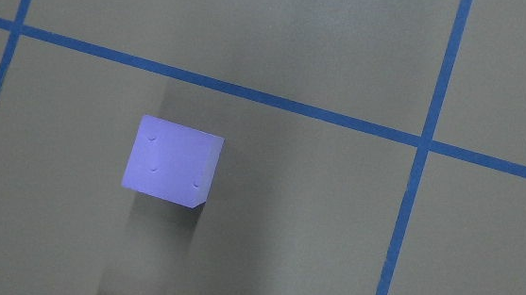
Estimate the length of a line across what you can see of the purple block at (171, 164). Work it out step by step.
Actual size ≈ 6.0 cm
Edges: (161, 198), (184, 126)
Apparent size = √((184 − 161)² + (198 − 126)²) = 76 px
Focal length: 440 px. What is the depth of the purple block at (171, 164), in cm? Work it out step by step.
Depth = focal length × actual size ÷ apparent size = 440 × 6.0 ÷ 76 = 34.7 cm
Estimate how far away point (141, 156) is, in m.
0.348
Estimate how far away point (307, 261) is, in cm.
39.4
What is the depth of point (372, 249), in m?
0.390
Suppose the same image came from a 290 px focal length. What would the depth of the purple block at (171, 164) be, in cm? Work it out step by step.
Depth = focal length × actual size ÷ apparent size = 290 × 6.0 ÷ 76 = 22.9 cm
